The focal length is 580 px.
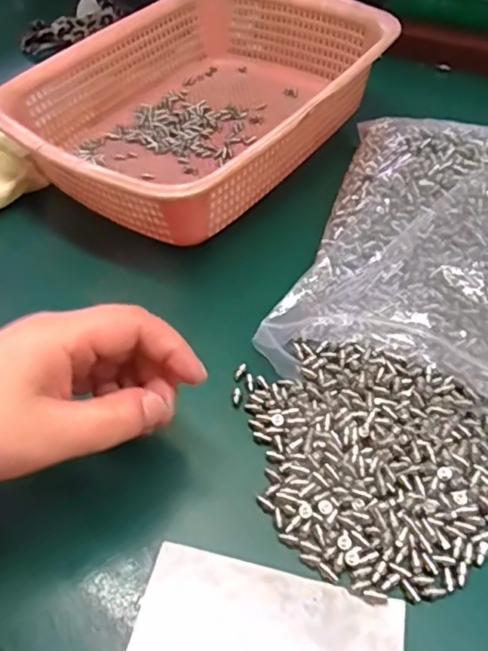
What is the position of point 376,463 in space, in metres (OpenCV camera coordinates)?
(0.066, 0.069, 0.295)

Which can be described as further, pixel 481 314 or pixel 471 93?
pixel 471 93

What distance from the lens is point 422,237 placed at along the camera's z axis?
1.209 feet

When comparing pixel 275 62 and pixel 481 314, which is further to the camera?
pixel 275 62

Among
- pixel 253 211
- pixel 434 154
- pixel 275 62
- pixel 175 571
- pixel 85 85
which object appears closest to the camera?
pixel 175 571

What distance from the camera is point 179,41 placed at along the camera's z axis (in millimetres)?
546

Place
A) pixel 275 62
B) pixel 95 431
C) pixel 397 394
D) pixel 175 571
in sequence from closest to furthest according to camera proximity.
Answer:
pixel 95 431 < pixel 175 571 < pixel 397 394 < pixel 275 62

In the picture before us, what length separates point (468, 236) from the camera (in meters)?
0.36

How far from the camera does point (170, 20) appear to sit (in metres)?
0.53

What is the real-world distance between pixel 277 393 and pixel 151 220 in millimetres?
152

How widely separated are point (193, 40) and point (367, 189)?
0.937 feet

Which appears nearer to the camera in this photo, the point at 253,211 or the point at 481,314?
the point at 481,314

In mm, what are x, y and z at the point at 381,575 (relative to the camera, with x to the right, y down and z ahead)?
(60, 110, 262)

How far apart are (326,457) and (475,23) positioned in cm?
53.2

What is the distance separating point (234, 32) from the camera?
1.841ft

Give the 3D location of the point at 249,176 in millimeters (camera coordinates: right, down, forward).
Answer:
(3, -104, 398)

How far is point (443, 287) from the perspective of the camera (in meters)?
0.36

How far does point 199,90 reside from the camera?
0.56 meters

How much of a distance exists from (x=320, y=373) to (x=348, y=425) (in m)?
0.04

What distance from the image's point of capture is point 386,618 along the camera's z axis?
25.2 centimetres

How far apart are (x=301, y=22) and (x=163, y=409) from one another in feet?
1.35

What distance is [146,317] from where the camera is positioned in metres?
0.25

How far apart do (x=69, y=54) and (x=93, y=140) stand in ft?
0.23
